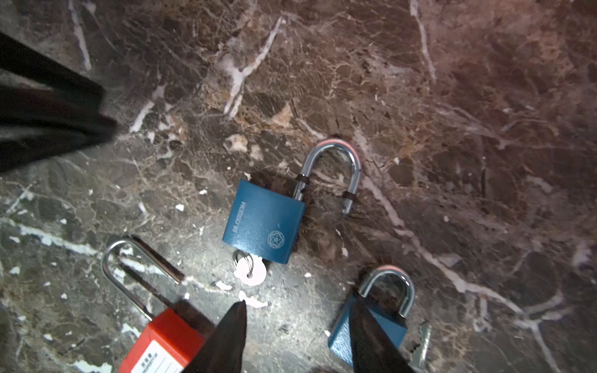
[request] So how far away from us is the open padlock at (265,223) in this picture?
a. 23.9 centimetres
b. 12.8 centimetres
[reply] b.
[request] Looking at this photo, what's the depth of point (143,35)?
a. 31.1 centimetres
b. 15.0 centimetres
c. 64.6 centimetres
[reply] b.
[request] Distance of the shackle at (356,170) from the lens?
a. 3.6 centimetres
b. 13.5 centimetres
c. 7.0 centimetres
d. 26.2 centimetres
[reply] b.
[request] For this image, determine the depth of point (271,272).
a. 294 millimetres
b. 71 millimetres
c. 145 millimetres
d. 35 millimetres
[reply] c.
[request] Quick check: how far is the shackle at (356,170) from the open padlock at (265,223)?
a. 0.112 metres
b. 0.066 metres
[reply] b.
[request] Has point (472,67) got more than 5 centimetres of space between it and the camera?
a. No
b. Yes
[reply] b.
